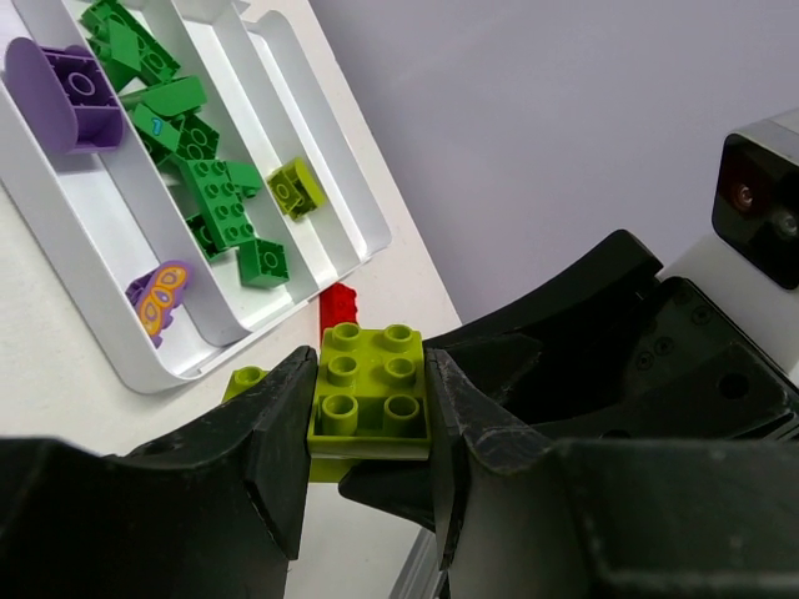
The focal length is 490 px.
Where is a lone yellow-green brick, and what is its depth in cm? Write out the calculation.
Pixel: (296, 187)
Edge pixels: (283, 166), (309, 211)
Size in pixels = √((309 - 283)² + (211 - 166)²) = 52 px
Real size ≈ 4.6 cm
Depth = focal length · real size / size in pixels = 490 · 4.6 / 52 = 43.3 cm
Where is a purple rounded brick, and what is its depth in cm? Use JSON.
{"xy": [75, 87], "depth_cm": 27.9}
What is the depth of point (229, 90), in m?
0.443
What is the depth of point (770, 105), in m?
0.547
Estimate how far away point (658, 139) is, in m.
0.601
